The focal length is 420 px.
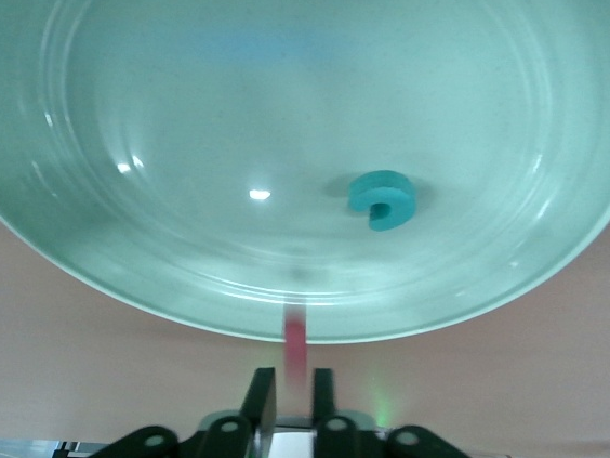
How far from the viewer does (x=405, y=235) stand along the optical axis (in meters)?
0.168

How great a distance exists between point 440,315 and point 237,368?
0.202 meters

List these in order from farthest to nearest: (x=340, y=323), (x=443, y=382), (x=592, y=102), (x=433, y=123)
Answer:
1. (x=443, y=382)
2. (x=340, y=323)
3. (x=433, y=123)
4. (x=592, y=102)

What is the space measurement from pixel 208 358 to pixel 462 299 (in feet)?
0.693

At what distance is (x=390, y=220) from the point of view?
0.153 metres

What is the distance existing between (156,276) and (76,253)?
0.035 metres

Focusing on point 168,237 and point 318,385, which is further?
point 168,237

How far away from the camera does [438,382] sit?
338 mm

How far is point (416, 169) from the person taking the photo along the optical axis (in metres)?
0.141

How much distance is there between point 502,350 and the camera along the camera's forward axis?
27.6 cm

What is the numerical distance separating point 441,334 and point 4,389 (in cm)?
42.1

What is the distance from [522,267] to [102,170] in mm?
157

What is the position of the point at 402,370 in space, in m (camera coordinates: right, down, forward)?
(0.075, 0.109, 0.318)

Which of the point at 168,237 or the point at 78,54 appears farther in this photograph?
the point at 168,237

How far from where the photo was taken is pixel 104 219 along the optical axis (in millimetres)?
163

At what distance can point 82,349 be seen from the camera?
315 millimetres

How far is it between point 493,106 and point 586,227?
5.2cm

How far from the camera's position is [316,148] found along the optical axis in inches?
5.38

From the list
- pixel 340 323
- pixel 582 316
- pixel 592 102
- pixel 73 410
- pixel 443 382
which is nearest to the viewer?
pixel 592 102

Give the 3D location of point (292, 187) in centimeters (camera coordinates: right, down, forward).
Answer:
(-0.4, -1.5, 15.2)

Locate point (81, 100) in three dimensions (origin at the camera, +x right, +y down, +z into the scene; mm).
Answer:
(-64, -37, 123)

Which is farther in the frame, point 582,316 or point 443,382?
point 443,382

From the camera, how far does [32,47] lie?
10.6cm
